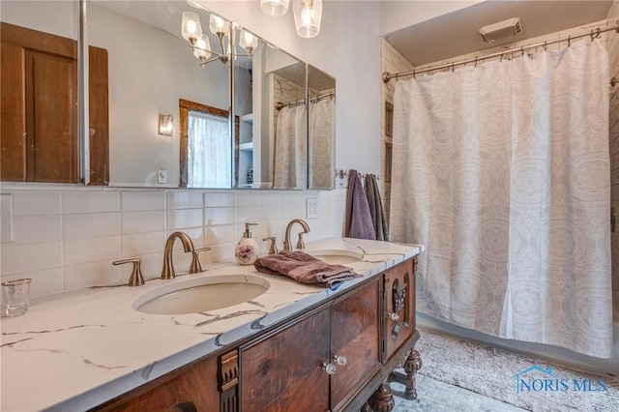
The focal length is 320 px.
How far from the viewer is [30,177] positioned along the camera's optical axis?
764mm

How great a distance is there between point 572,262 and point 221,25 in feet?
7.11

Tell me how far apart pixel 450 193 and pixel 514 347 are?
1.07 metres

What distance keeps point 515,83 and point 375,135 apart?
90cm

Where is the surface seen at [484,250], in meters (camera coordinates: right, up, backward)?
(1.13, -0.29, -2.05)

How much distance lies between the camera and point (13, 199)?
0.76 m

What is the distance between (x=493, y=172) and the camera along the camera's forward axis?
2.01 metres

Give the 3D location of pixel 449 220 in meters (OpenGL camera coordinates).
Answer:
(0.96, -0.10, -2.16)

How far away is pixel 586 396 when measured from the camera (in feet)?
5.26

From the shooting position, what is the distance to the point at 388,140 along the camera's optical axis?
8.21ft

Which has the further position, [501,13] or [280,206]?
[501,13]

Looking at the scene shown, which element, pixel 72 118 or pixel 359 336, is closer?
pixel 72 118

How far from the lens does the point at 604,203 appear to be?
5.54 feet

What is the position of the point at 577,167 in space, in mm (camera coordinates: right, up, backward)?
(1496, 213, -1759)

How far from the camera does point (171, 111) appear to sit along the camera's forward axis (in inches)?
41.6

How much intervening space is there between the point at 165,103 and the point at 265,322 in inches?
30.8

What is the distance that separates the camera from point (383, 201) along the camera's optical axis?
96.6 inches

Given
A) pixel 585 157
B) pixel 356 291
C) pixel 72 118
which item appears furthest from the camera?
pixel 585 157

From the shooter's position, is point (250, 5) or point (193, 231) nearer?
point (193, 231)

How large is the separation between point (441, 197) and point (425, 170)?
0.22m

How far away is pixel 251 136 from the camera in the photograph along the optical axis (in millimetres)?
1335

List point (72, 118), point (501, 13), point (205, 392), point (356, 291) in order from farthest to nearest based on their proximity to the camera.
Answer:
1. point (501, 13)
2. point (356, 291)
3. point (72, 118)
4. point (205, 392)

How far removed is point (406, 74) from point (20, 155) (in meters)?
2.26
